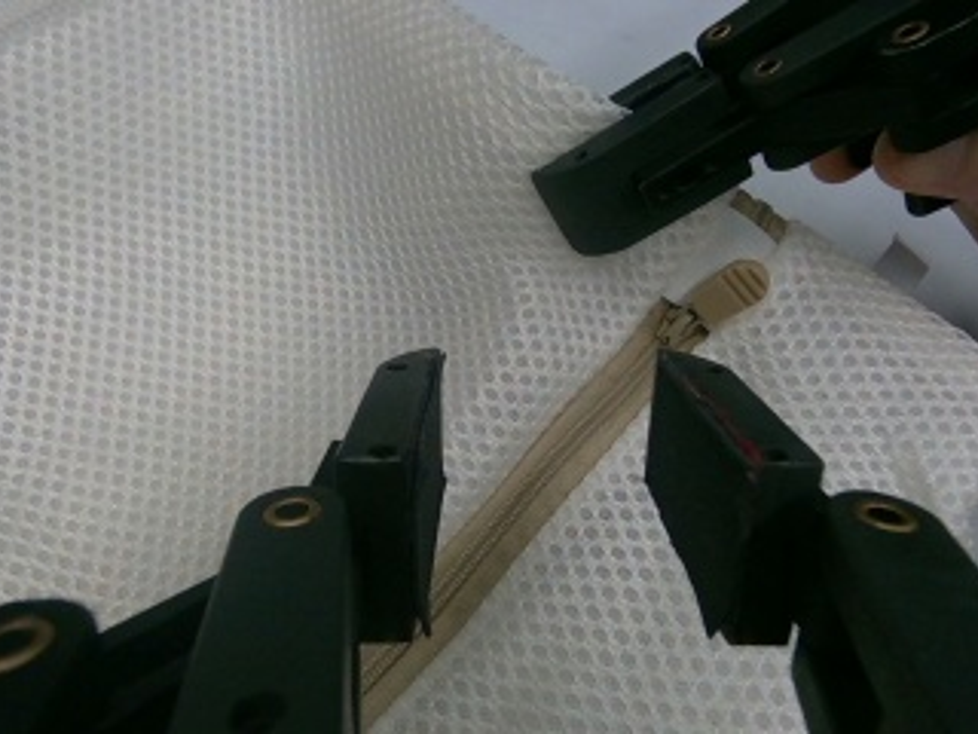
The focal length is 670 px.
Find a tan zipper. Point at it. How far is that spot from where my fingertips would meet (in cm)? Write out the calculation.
Where the fingertips would meet: pixel (539, 411), depth ≈ 11.4 cm
Tan zipper: pixel (566, 451), depth ≈ 15.6 cm
Ahead = object depth − fingertip depth = 15.6 − 11.4 = 4.2 cm
Right of the fingertips ≈ 1.0 cm
Down from the fingertips ≈ 1.2 cm
Total distance = √(ahead² + right² + down²) = √(4.2² + 1.0² + 1.2²) = 4.5 cm
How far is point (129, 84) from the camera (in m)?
0.180
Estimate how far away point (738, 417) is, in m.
0.080
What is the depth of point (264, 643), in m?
0.052
